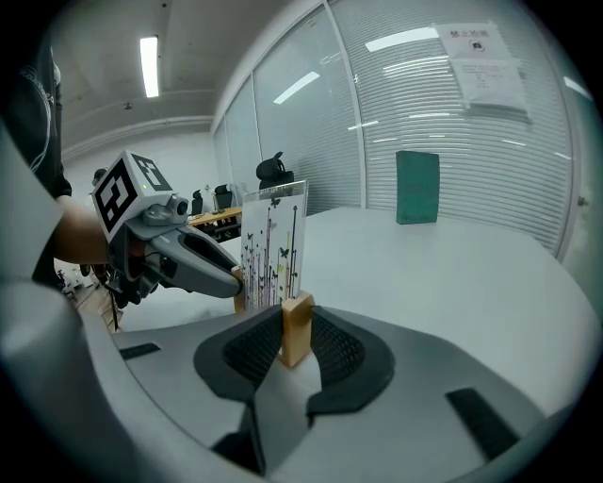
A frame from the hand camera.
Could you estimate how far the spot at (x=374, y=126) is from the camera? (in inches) 22.9 inches
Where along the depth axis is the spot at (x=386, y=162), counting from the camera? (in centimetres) 61.2 centimetres
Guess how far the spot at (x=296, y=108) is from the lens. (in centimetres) 90.0 centimetres
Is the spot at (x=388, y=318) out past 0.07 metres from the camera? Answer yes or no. yes
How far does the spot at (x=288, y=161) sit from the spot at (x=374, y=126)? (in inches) 30.6 inches
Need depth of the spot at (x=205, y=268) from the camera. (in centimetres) 12.2 centimetres
